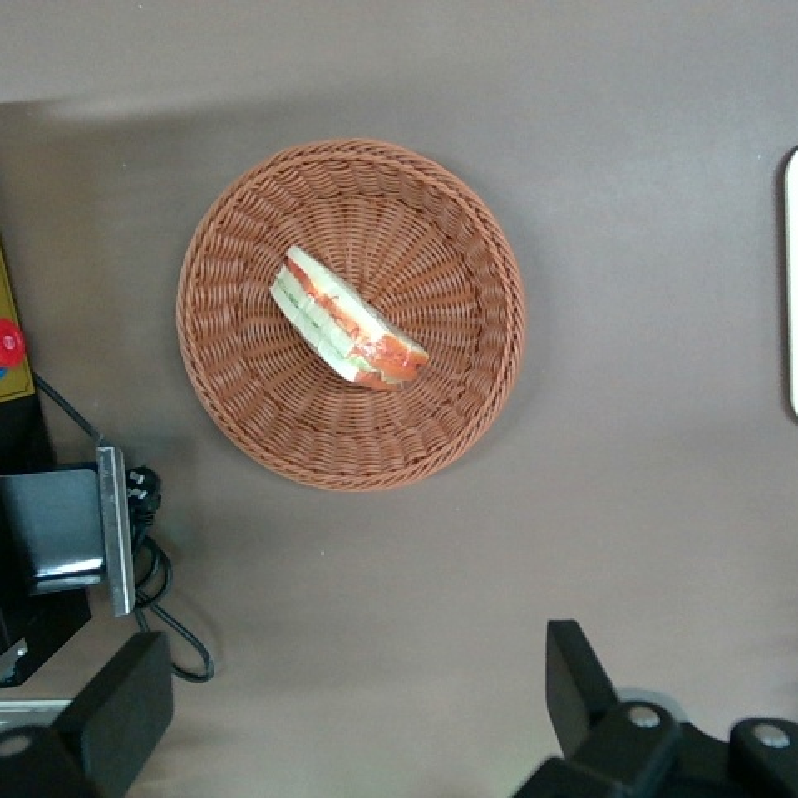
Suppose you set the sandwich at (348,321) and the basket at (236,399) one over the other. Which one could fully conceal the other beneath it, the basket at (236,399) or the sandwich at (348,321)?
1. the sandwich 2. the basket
2. the basket
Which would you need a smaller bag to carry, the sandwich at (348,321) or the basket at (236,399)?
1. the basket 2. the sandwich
2. the sandwich
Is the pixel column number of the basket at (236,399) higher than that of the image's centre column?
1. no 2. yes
1. no
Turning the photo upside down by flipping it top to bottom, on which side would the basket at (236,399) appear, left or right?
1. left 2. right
1. left
